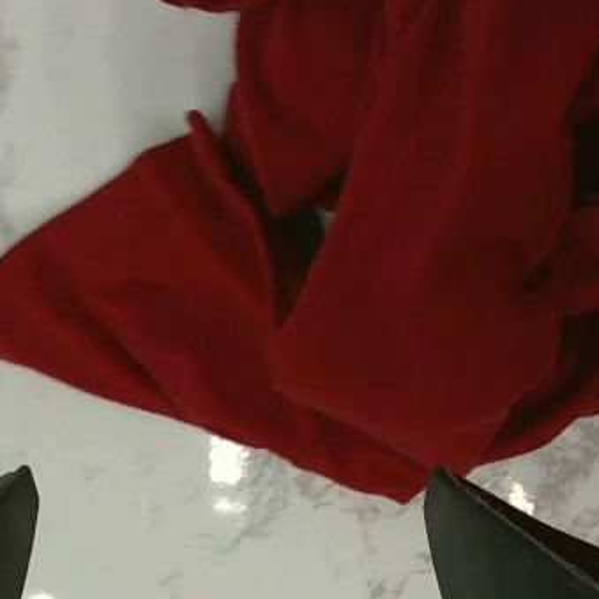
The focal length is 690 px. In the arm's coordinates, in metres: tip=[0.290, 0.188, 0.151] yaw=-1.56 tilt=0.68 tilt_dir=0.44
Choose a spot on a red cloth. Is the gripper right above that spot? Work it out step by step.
Red cloth: at (485, 303)
Where the gripper would land: (306, 399)
Error right in the picture ~ 0.050 m
Error up in the picture ~ 0.035 m
Picture right, in the arm's axes = (cos(yaw), sin(yaw)) = (cos(-1.56), sin(-1.56)) = (0.011, -1.000)
Picture up, in the arm's axes = (-sin(yaw), cos(yaw)) = (1.000, 0.011)
Move = error right * picture right + error up * picture up = 0.050 * (0.011, -1.000) + 0.035 * (1.000, 0.011) = (0.036, -0.050) m
Target = tip + move = (0.290, 0.188) + (0.036, -0.050) = (0.326, 0.138) m
Distance to move = sqrt(0.036**2 + (-0.050)**2) = 0.062 m
Lined up (within 0.02 m)? 0.062 >= 0.02, so no
